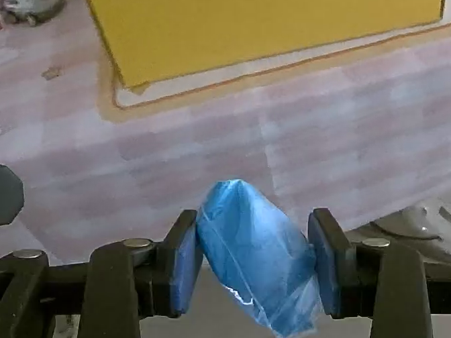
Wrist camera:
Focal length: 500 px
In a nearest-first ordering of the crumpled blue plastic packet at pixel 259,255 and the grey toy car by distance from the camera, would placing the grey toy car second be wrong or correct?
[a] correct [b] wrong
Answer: [a] correct
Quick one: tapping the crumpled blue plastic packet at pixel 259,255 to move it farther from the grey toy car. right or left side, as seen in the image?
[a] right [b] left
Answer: [b] left
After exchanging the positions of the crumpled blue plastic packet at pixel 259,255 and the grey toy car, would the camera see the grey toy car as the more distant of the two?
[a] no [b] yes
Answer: [a] no
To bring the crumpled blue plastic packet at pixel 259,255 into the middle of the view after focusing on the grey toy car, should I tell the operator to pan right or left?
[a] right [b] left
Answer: [a] right
